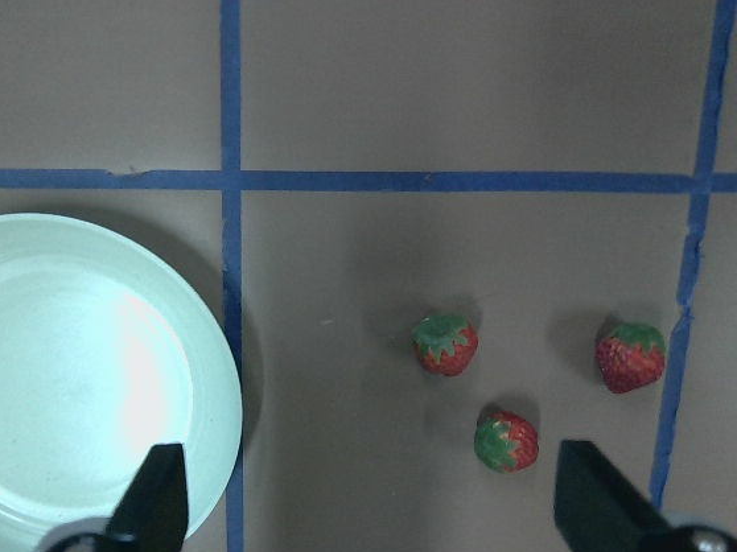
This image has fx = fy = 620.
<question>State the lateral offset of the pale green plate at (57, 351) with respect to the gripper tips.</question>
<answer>left 6.1 inches</answer>
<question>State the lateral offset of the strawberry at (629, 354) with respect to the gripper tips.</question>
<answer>right 5.3 inches</answer>
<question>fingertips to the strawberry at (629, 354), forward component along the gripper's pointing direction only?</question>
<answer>5.7 inches</answer>
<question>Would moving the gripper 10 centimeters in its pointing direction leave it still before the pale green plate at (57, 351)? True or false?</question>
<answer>true</answer>
